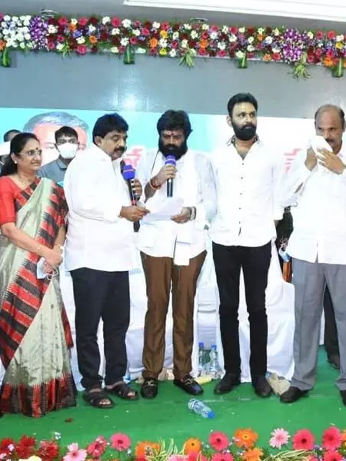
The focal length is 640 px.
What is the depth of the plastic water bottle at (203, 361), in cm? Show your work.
Edge pixels: (202, 341), (202, 376)
True size ≈ 23.8 cm
Size in the image = 376 - 341 = 35 px
Distance from the camera = focal length * true size / size in the image = 640 * 23.8 / 35 = 435.2 cm
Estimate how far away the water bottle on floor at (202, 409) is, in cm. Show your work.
Edge pixels: (188, 401), (214, 416)
True size ≈ 17.0 cm
Size in the image = sqrt((214 - 188)^2 + (416 - 401)^2) = 30 px
Distance from the camera = focal length * true size / size in the image = 640 * 17.0 / 30 = 362.7 cm
